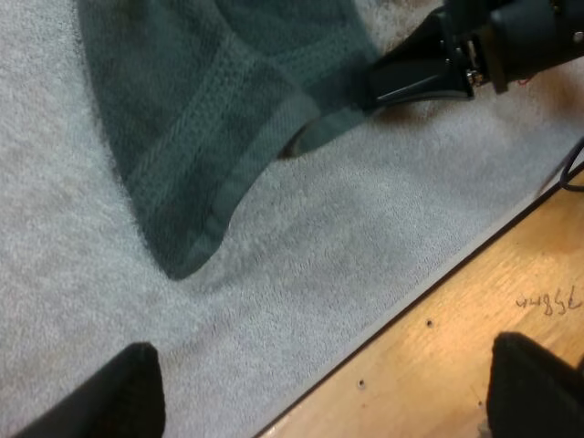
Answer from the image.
Question: Would you say the spot at pixel column 371, row 156 or the spot at pixel column 21, row 345 is farther from the camera?
Answer: The spot at pixel column 371, row 156

Question: So how far away from us is the spot at pixel column 274, row 151 in this picture in cm? Round it.
Answer: Approximately 36 centimeters

Question: In this picture, how far from the camera is the spot at pixel column 248, row 112 in cm? Round it.
Answer: Approximately 36 centimeters

Question: How much is the distance from the spot at pixel column 21, row 345 to the spot at pixel column 248, row 112 in cm? Round it.
Answer: Approximately 19 centimeters

Question: How far away does the spot at pixel column 395, row 350 sit from the point where this was shot in cm? Round it.
Answer: Approximately 38 centimeters

Question: How far off is the spot at pixel column 140, row 184 from whoever took this picture in cm? Round it.
Answer: Approximately 33 centimeters

Question: how far between the spot at pixel column 371, row 156 and the spot at pixel column 274, row 151
(Unit: cm) Round it.
Answer: Approximately 8 centimeters

